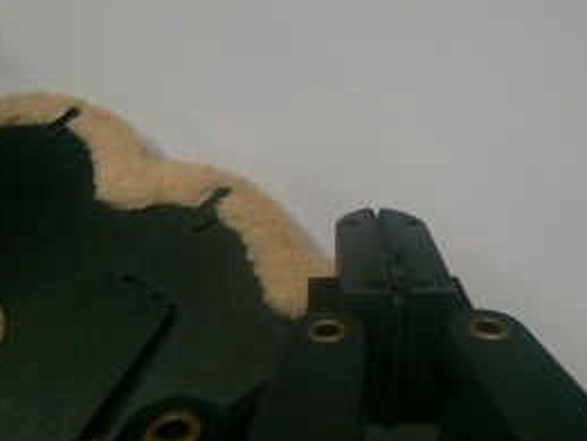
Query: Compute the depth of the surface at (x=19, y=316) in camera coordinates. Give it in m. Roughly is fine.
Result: 0.19 m.
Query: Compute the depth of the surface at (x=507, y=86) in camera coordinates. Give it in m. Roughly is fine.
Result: 0.26 m.
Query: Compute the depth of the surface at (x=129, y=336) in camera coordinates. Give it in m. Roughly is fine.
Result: 0.18 m.
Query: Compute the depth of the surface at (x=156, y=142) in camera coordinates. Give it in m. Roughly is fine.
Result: 0.25 m.
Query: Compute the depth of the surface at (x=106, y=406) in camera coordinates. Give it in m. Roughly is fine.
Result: 0.17 m.
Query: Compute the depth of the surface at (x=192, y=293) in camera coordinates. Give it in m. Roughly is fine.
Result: 0.19 m.
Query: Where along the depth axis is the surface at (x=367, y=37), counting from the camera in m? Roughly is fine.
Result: 0.29 m.
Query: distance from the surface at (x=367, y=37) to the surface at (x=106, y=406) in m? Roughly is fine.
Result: 0.24 m.
